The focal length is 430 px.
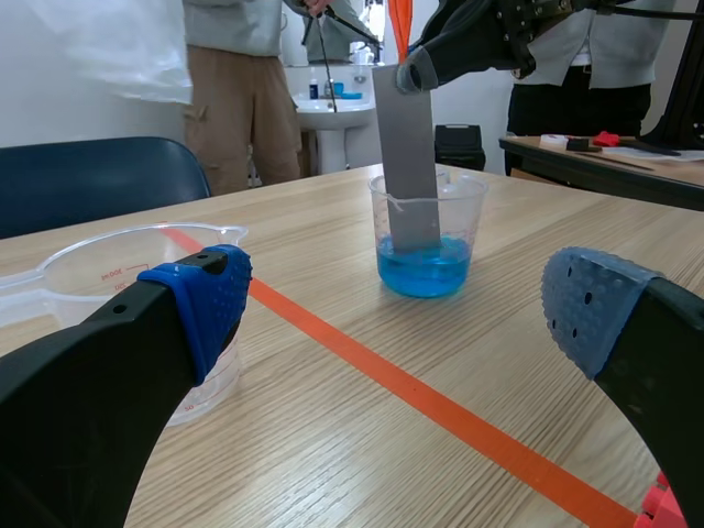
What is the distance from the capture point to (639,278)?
0.08 m

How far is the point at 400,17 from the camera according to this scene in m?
0.35

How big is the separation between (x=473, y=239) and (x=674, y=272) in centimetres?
20.9

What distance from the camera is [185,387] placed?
96 mm

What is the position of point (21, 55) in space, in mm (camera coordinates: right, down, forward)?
(-948, -614, 1215)

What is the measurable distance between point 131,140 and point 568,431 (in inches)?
27.38

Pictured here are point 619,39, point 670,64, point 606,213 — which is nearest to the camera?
point 606,213

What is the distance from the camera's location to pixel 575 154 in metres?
0.84

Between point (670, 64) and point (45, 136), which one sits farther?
point (45, 136)

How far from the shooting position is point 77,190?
24.72 inches

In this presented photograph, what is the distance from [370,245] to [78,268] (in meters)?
0.28

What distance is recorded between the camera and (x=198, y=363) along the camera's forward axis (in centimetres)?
9.9

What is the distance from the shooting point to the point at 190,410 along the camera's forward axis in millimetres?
225

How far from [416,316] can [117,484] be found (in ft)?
0.87

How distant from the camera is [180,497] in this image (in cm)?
18.5

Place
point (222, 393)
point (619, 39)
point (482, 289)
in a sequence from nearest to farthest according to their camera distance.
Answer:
point (222, 393)
point (482, 289)
point (619, 39)

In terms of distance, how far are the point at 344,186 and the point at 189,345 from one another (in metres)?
0.61

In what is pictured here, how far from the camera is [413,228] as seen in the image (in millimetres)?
316

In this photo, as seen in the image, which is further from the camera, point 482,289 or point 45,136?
point 45,136

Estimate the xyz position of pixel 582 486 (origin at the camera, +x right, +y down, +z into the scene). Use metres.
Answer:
(0.100, 0.095, 0.189)

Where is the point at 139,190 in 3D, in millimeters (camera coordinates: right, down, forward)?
(-332, -124, 659)

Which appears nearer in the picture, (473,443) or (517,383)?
(473,443)

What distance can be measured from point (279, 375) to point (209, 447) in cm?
6.1
